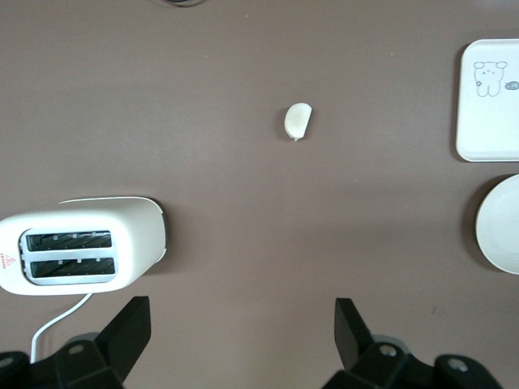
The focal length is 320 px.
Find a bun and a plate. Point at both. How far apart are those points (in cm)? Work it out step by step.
Bun: pixel (298, 121), depth ≈ 57.4 cm
Plate: pixel (503, 223), depth ≈ 61.1 cm
Difference across the image ≈ 45.0 cm
Depth difference = 61.1 − 57.4 = 3.7 cm
Straight-line distance = √(difference across the image² + depth difference²) = √(45.0² + 3.7²) = 45.2 cm
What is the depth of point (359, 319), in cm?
12.8
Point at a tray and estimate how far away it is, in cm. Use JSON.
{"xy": [491, 121], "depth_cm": 59.2}
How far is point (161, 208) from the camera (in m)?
0.618
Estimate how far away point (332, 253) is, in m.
0.627
